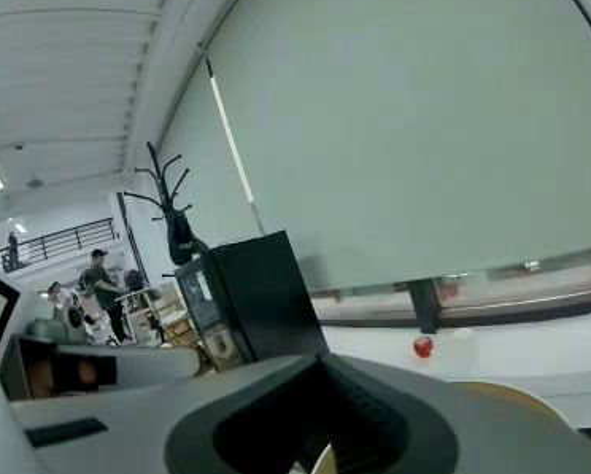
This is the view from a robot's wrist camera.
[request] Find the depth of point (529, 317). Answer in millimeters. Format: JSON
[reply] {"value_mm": 624}
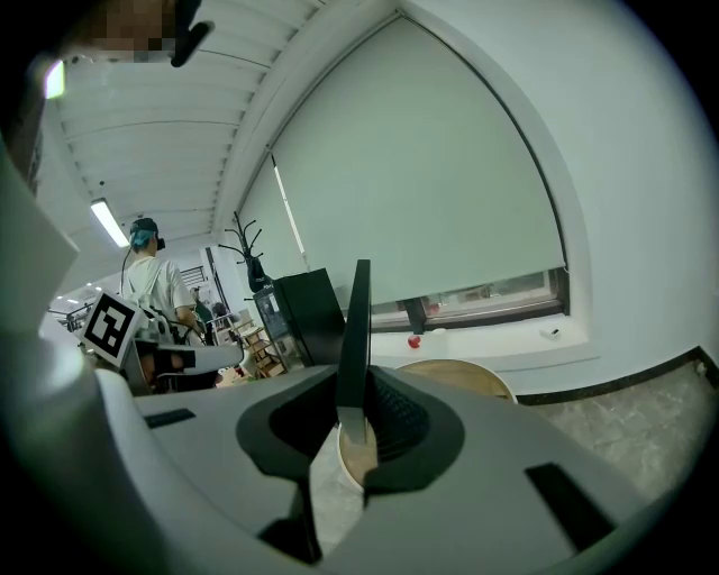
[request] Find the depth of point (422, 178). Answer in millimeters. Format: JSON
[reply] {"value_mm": 767}
